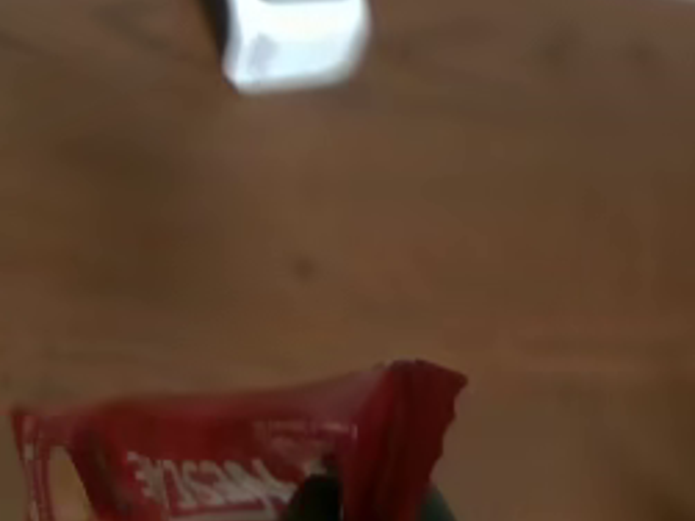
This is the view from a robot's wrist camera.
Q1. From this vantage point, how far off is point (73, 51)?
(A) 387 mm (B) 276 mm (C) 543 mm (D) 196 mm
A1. C

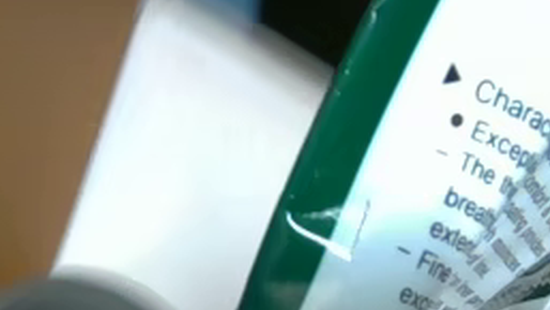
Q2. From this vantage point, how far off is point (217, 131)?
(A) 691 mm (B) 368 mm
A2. A

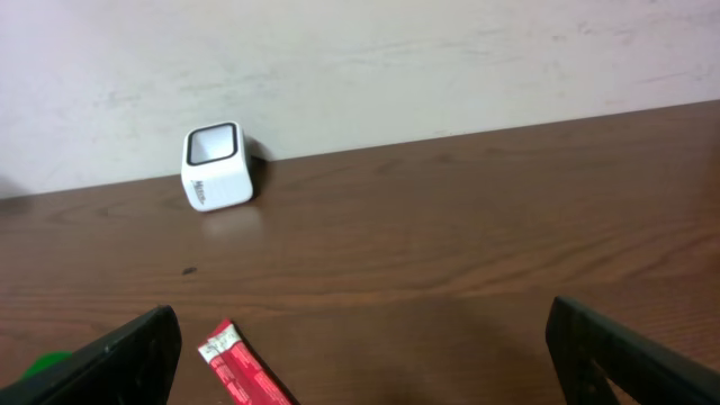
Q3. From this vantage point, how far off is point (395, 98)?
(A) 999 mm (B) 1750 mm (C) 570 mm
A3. C

